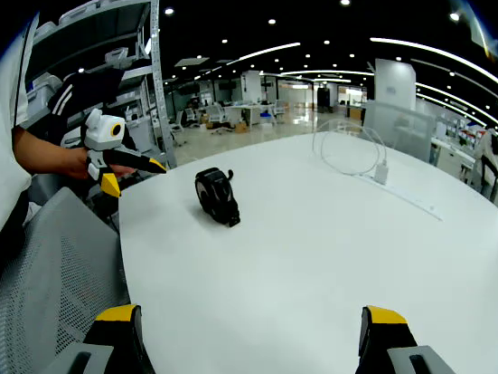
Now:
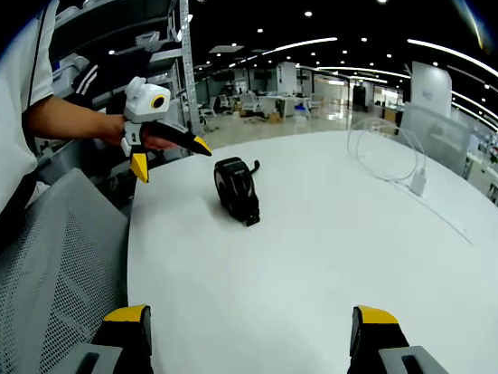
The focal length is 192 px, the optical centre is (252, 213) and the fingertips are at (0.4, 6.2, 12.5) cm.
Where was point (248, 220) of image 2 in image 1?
[230, 222]
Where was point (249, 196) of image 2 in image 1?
[229, 201]
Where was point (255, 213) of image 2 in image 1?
[236, 215]
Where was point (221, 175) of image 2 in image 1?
[203, 184]
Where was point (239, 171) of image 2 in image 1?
[219, 179]
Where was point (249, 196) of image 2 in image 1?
[228, 200]
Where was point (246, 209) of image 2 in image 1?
[227, 213]
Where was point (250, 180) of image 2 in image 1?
[229, 186]
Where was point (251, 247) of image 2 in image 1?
[236, 245]
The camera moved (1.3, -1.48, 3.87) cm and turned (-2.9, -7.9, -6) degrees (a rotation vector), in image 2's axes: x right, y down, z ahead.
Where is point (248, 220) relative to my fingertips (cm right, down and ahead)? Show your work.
Same point in image 1: (230, 222)
Lens distortion: small
Corrected for the turn = (230, 222) rotated by (2.9, 7.9, 6) degrees = (256, 211)
Parallax in y = 211 − 220 = -9 px, too small to triangulate
Estimated depth ≈ 28.9 cm
Right of the camera = (x − centre x) × depth / focal length = (248 − 252) × 28.9 / 192 = -0.6 cm
Down from the camera = (y − centre y) × depth / focal length = (220 − 213) × 28.9 / 192 = 1.1 cm
Offset = (right, down, depth) − fingertips = (-0.6, 1.1, 28.9) − (0.4, 6.2, 12.5) = (-1.0, -5.1, 16.4) cm
If I closed now, would that point be between the fingertips? no
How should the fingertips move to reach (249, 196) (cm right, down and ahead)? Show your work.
Same point in image 1: (229, 201)
Lens distortion: small
Corrected for the turn = (229, 201) rotated by (2.9, 7.9, 6) degrees = (257, 190)
Parallax in x = 257 − 249 = 8 px, too small to triangulate
Estimated depth ≈ 28.4 cm
Right of the camera = (x − centre x) × depth / focal length = (249 − 252) × 28.4 / 192 = -0.4 cm
Down from the camera = (y − centre y) × depth / focal length = (196 − 213) × 28.4 / 192 = -2.5 cm
Offset = (right, down, depth) − fingertips = (-0.4, -2.5, 28.4) − (0.4, 6.2, 12.5) = (-0.8, -8.7, 15.9) cm
If I closed now, would that point be between the fingertips? no
